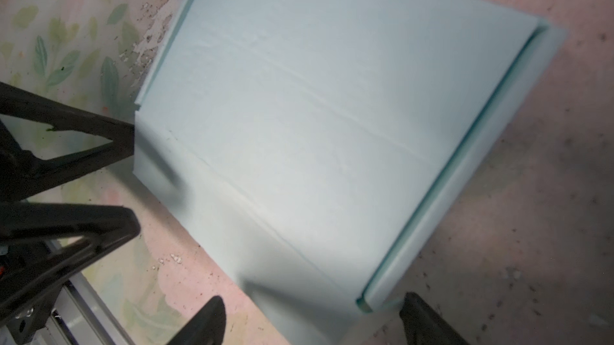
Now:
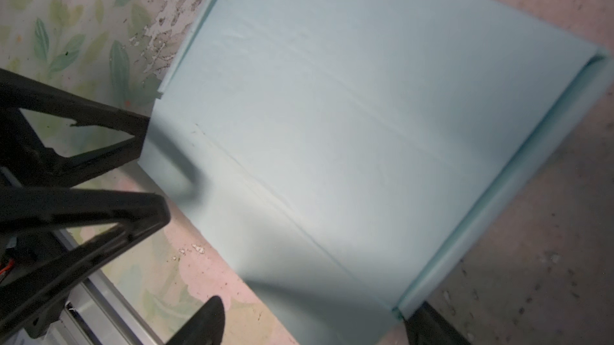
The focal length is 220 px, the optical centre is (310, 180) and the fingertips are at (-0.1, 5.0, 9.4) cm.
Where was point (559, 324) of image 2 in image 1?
[520, 342]
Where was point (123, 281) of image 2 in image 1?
[106, 289]
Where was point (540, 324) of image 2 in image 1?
[503, 342]
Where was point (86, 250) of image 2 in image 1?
[52, 262]
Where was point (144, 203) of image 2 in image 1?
[111, 216]
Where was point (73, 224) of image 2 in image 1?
[36, 238]
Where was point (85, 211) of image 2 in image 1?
[49, 225]
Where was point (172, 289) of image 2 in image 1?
[151, 298]
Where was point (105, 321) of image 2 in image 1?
[87, 330]
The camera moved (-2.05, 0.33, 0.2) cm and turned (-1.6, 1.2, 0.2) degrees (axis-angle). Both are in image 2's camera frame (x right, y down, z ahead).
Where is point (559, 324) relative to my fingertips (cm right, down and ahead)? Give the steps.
Match in image 1: (520, 342)
Lens distortion: small
Without the rotation = (520, 342) rotated by (1.6, -1.2, -0.2) degrees = (508, 329)
Disparity in x = 508 − 559 = -51 px
Pixels from centre = 508 − 310 = 198 px
Depth = (focal length × move right − pixels from centre × move ahead) / disparity = (220 × (-2.05) − 198 × 0.2) / (-51) = (-451 − 39.6) / (-51) = -490.6 / (-51) = 9.6 cm
Right of the camera ≈ 11.0 cm
Down from the camera ≈ 5.9 cm
Offset = (right, down, depth) − fingertips = (11.0, 5.9, 9.6) − (-0.1, 5.0, 9.4) = (11.1, 0.9, 0.2) cm
Between the fingers? no
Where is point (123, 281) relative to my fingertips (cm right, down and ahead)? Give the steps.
Match in image 1: (106, 289)
Lens distortion: small
Without the rotation = (106, 289) rotated by (1.6, -1.2, -0.2) degrees = (100, 284)
Disparity in x = 100 − 123 = -23 px
Pixels from centre = 100 − 310 = -210 px
Depth = (focal length × move right − pixels from centre × move ahead) / disparity = (220 × (-2.05) − (-210) × 0.2) / (-23) = (-451 − (-42)) / (-23) = -409 / (-23) = 17.8 cm
Right of the camera ≈ -15.2 cm
Down from the camera ≈ 7.7 cm
Offset = (right, down, depth) − fingertips = (-15.2, 7.7, 17.8) − (-0.1, 5.0, 9.4) = (-15.1, 2.7, 8.4) cm
Between the fingers? no
